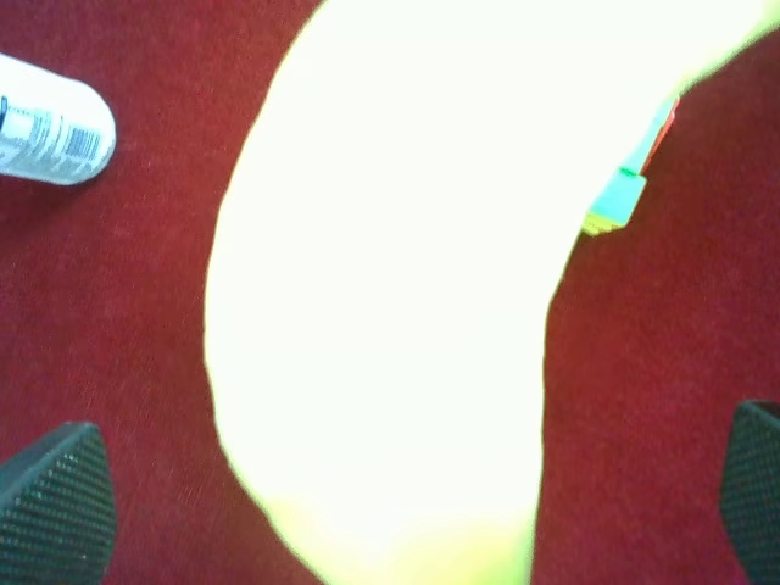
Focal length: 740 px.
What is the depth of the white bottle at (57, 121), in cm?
33.3
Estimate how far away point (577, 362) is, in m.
0.33
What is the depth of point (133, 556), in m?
0.38
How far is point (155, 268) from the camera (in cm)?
36.7
